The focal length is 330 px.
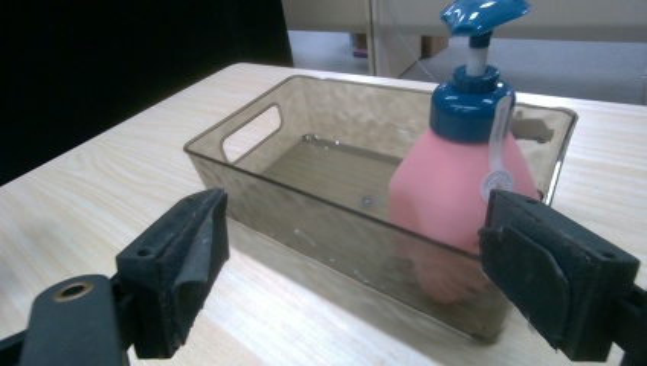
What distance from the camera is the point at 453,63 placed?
1990 mm

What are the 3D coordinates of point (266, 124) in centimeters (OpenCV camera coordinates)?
(-7.7, -8.0, 45.1)

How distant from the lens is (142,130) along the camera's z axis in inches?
19.77

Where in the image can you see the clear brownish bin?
(252, 163)

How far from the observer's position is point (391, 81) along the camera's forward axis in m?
0.50

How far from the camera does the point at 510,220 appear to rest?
85 mm

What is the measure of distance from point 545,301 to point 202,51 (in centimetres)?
128.4

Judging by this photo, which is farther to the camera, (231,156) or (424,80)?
(424,80)

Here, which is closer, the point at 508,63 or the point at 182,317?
the point at 182,317

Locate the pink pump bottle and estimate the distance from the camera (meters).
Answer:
[458, 183], 0.159 meters

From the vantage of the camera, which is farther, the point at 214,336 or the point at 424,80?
the point at 424,80

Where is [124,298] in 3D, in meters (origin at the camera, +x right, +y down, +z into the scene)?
(-0.038, 0.022, 0.064)

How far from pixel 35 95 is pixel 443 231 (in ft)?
3.19

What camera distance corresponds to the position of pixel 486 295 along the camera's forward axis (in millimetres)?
166

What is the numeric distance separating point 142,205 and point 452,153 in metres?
0.33

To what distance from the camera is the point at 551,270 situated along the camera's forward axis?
70mm

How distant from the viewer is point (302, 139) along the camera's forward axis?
0.40 meters

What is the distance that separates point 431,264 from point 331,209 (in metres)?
0.06

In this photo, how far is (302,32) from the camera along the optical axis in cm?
307.8
